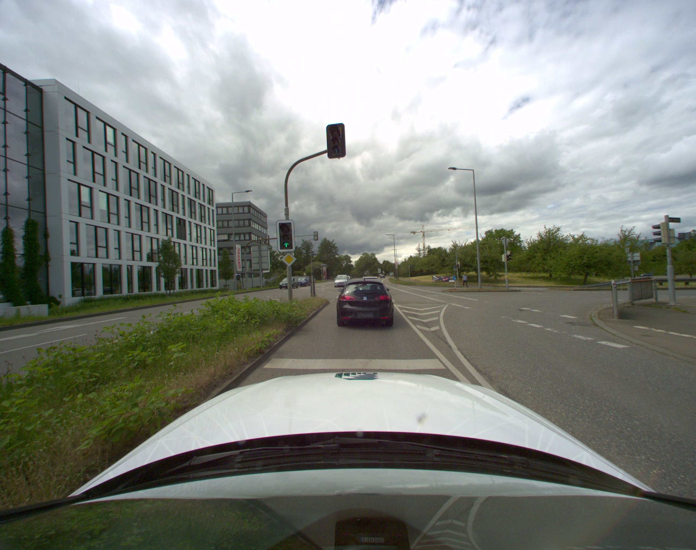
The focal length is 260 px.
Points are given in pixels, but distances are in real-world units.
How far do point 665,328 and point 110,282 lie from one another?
37184mm

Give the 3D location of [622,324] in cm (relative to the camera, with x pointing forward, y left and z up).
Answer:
(700, -725, -134)

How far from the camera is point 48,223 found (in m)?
21.6

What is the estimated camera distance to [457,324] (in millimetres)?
7895

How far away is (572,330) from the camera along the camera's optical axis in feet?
22.3

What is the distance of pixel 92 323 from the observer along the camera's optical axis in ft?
32.0

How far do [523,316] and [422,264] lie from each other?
6110 centimetres

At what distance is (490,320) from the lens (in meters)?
8.43

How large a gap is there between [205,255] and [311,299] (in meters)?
37.5

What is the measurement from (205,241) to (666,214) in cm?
4964

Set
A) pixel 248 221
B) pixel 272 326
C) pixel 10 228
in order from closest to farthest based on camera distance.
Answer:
pixel 272 326
pixel 10 228
pixel 248 221

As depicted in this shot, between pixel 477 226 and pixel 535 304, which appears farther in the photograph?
pixel 477 226

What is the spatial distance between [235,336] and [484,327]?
21.3 ft

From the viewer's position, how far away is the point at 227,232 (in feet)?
211

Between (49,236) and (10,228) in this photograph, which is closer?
(10,228)

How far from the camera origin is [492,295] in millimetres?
17290

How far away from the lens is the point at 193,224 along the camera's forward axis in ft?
130

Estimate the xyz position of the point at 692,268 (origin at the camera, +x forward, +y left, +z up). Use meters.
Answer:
(42.62, -55.58, 0.84)

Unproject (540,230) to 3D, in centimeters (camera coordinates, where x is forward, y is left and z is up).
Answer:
(3884, -2794, 633)

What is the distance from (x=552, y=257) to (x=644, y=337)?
34.3 metres

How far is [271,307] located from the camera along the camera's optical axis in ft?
22.2

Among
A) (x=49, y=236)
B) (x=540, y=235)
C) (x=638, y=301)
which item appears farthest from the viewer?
(x=540, y=235)

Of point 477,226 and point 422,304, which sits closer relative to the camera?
point 422,304
